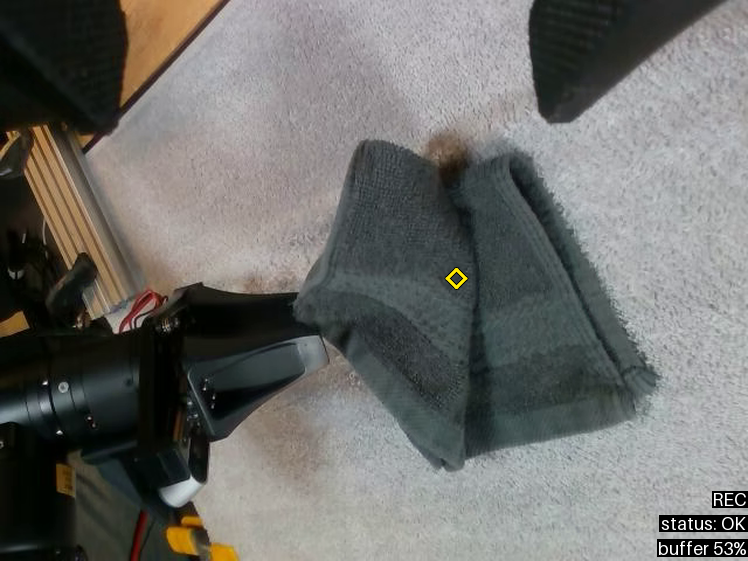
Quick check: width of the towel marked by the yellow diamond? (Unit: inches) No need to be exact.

~7 inches

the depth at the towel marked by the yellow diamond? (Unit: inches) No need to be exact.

~14 inches

